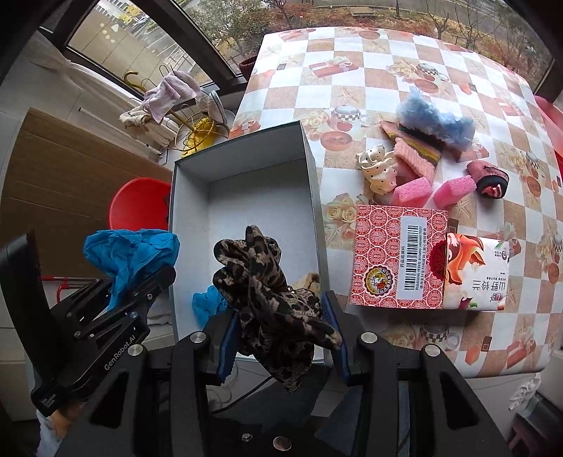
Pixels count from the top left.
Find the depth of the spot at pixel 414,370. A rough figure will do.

Approximately 62 mm

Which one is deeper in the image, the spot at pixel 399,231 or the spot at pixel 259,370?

The spot at pixel 259,370

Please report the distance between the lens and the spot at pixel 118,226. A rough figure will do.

Approximately 541 mm

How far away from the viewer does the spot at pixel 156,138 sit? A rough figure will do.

Approximately 1121 mm

